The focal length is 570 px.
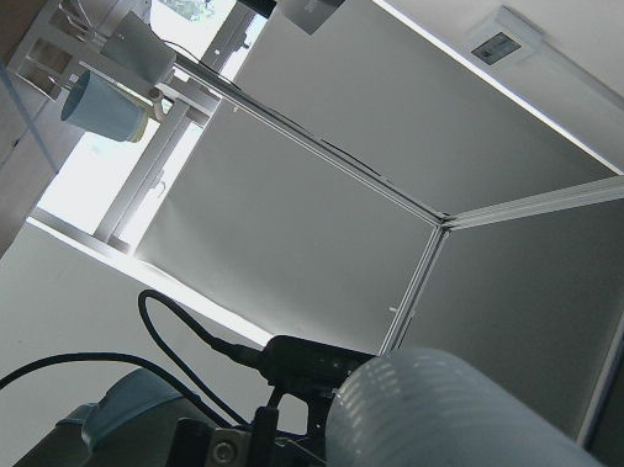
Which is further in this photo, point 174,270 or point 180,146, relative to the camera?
point 180,146

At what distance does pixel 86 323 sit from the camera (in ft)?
7.64

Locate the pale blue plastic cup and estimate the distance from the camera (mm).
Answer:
(480, 434), 138 mm

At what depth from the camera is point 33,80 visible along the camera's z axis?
0.81 meters

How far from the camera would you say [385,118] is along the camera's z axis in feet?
9.44

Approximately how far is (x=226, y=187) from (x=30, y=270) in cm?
88.2

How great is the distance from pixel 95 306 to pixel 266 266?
0.75m

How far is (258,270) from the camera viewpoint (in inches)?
102.57

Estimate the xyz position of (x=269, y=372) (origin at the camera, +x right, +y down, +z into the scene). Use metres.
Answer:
(-0.026, 0.084, 0.349)

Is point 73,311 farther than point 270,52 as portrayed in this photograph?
No

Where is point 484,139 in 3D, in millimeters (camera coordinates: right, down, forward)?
(898, -491, 3011)

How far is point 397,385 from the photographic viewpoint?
167mm

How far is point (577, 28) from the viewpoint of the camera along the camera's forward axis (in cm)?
240.3

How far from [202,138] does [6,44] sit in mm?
1934

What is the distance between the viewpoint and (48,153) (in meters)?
1.11

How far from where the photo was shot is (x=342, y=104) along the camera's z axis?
282.4 centimetres

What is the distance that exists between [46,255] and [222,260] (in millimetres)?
729

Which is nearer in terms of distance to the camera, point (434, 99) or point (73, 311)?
point (73, 311)
